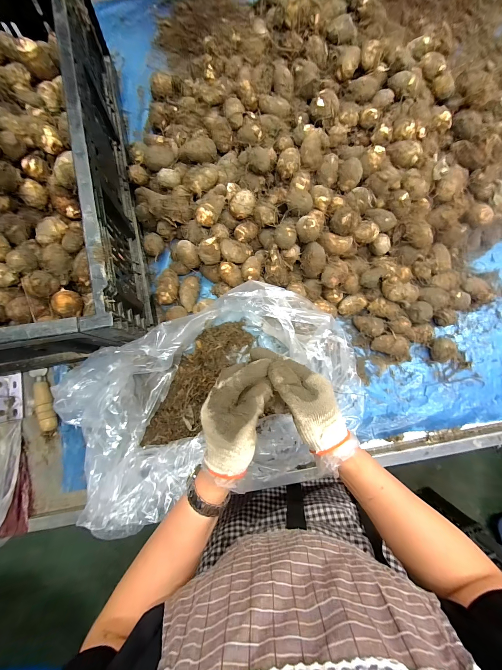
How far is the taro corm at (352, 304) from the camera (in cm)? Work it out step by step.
Edge pixels: (337, 307), (368, 302)
Actual size ≈ 5.7 cm
Size in the image = sqrt((368 - 337)^2 + (307 - 302)^2) = 31 px
Focal length ≈ 260 px
Distance from the camera = focal length * actual size / size in the image = 260 * 5.7 / 31 = 47.8 cm
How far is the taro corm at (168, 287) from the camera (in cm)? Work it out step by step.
Edge pixels: (169, 268), (165, 306)
Actual size ≈ 7.0 cm
Size in the image = sqrt((169 - 165)^2 + (306 - 268)^2) = 38 px
Distance from the camera = focal length * actual size / size in the image = 260 * 7.0 / 38 = 47.9 cm
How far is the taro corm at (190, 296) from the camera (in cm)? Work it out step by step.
Edge pixels: (193, 275), (186, 311)
Actual size ≈ 6.9 cm
Size in the image = sqrt((193 - 186)^2 + (311 - 275)^2) = 37 px
Distance from the camera = focal length * actual size / size in the image = 260 * 6.9 / 37 = 48.5 cm
